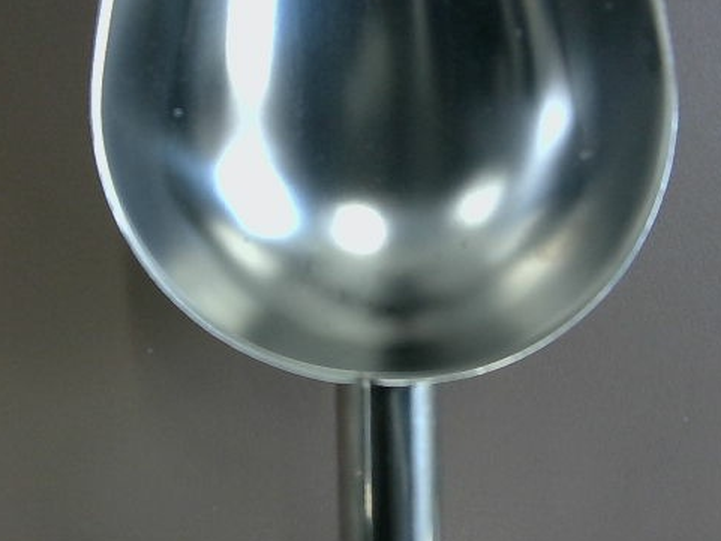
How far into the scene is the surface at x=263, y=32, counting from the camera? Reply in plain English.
Measured from the camera, the surface at x=263, y=32 is 12.4cm away.

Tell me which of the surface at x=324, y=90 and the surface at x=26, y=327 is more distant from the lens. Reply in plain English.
Of the surface at x=324, y=90 and the surface at x=26, y=327, the more remote from the camera is the surface at x=26, y=327.

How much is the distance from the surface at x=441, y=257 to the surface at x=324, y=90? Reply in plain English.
The 3D distance between the surface at x=441, y=257 and the surface at x=324, y=90 comes to 3.8cm.

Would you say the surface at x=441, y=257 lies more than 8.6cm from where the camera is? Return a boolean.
True

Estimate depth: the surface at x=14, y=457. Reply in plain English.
The surface at x=14, y=457 appears at a camera distance of 19.3cm.

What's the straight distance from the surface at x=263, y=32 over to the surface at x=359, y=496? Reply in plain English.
The real-world distance between the surface at x=263, y=32 and the surface at x=359, y=496 is approximately 8.2cm.

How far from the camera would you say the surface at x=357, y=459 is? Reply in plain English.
From the lens, the surface at x=357, y=459 is about 11.3cm away.

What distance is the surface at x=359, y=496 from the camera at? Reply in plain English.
The camera sees the surface at x=359, y=496 at a depth of 11.3cm.

